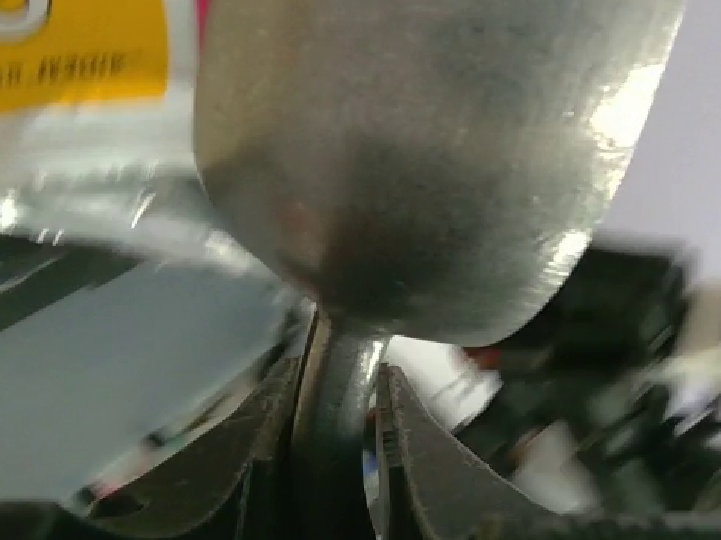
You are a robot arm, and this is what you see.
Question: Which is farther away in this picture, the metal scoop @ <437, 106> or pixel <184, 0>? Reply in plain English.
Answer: Between the metal scoop @ <437, 106> and pixel <184, 0>, the more distant from the lens is pixel <184, 0>.

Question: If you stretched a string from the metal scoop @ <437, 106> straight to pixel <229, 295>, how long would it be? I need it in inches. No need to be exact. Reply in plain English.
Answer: The Euclidean distance from the metal scoop @ <437, 106> to pixel <229, 295> measures 30 in.

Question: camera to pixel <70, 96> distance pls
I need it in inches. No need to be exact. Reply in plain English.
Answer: From the look of it, pixel <70, 96> is 10 in from the camera.

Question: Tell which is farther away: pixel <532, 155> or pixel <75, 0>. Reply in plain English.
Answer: When pixel <532, 155> and pixel <75, 0> are compared by camera distance, the farther is pixel <75, 0>.

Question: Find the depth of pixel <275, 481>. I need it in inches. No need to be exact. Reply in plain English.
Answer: Measured from the camera, pixel <275, 481> is 3 in away.

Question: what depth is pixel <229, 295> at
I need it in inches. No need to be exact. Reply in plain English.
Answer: Along the camera's viewing axis, pixel <229, 295> is 32 in out.

